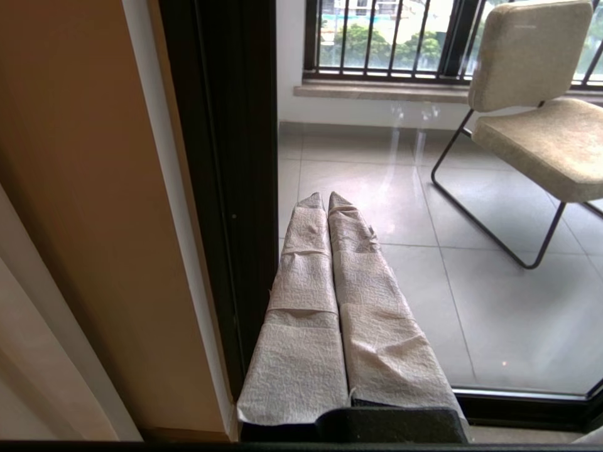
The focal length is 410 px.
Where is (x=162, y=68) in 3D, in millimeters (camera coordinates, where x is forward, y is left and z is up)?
(457, 153, 175)

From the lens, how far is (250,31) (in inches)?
19.46

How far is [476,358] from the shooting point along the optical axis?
1.21m

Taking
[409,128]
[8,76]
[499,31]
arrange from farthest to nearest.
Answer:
1. [409,128]
2. [499,31]
3. [8,76]

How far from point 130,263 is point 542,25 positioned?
5.202 ft

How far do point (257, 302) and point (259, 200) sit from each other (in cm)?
26.1

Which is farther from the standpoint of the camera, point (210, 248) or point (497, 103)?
point (497, 103)

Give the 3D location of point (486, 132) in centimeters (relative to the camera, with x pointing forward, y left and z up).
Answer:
(152.8, -68.0, 34.2)

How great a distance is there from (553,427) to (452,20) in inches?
63.62

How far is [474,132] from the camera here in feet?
5.18

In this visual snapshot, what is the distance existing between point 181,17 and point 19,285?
0.34m

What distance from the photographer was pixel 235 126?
0.57m

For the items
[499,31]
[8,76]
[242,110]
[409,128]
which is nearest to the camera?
[8,76]

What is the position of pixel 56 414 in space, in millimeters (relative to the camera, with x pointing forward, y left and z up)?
(595, 363, -280)

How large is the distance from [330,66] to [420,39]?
0.41m

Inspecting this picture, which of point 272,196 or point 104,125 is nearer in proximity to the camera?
point 104,125

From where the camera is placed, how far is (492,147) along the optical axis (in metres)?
1.51

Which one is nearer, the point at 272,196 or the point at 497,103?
the point at 272,196

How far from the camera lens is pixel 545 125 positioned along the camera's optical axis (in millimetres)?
1534

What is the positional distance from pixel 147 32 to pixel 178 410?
73.9 centimetres

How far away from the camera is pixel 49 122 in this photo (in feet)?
1.40

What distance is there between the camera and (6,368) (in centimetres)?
49.9

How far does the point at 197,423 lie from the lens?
2.962 ft
